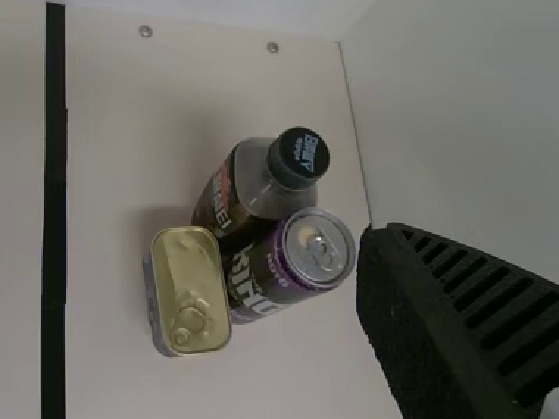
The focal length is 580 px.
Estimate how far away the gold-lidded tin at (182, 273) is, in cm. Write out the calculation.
True size ≈ 9.8 cm
Endpoints: (176, 229), (194, 354)
Size in the image = √((194 − 176)² + (354 − 229)²) = 126 px
Depth = focal length × true size ÷ size in the image = 580 × 9.8 ÷ 126 = 45.1 cm
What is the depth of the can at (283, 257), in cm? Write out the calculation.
True size ≈ 5.1 cm
Endpoints: (272, 231), (301, 300)
Size in the image = √((301 − 272)² + (300 − 231)²) = 75 px
Depth = focal length × true size ÷ size in the image = 580 × 5.1 ÷ 75 = 39.4 cm
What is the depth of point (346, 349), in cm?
52.9
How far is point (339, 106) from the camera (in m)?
0.625
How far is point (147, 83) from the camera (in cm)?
56.0
